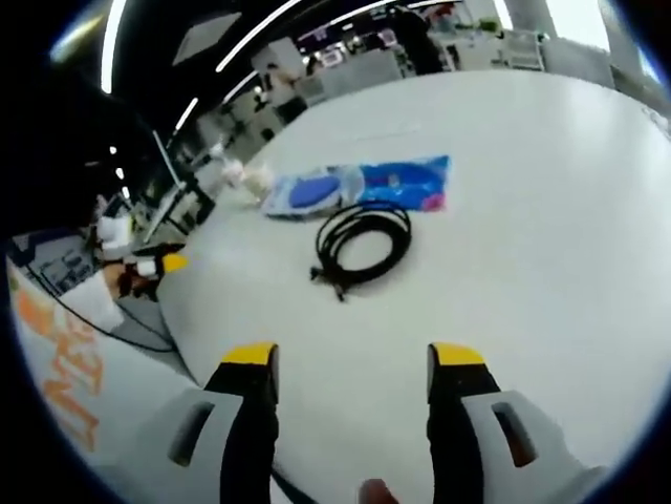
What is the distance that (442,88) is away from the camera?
51.5 cm

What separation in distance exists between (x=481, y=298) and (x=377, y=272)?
4.10 inches

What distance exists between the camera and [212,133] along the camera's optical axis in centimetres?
359.1

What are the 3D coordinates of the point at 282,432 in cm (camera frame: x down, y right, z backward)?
(18.7, -6.4, -15.9)

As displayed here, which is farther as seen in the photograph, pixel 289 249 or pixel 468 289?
pixel 289 249

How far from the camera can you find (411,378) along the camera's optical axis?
0.508ft

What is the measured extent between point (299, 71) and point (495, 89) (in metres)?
3.524

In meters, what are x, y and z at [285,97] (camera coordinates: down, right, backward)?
(-2.344, -0.953, -2.849)

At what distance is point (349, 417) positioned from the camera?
5.98 inches

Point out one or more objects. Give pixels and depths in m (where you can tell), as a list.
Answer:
- cable (362,244)
- packet (356,187): 0.324 m

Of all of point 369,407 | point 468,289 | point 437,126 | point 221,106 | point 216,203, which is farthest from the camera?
point 221,106

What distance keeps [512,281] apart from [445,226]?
0.328ft

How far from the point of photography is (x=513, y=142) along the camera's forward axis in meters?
0.260

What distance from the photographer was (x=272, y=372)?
0.081 meters

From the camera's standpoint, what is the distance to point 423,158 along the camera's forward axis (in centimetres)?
32.8

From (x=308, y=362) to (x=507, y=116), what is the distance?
0.541 m

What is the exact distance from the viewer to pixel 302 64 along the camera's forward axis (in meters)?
2.714

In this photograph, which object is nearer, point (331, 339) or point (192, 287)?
point (331, 339)
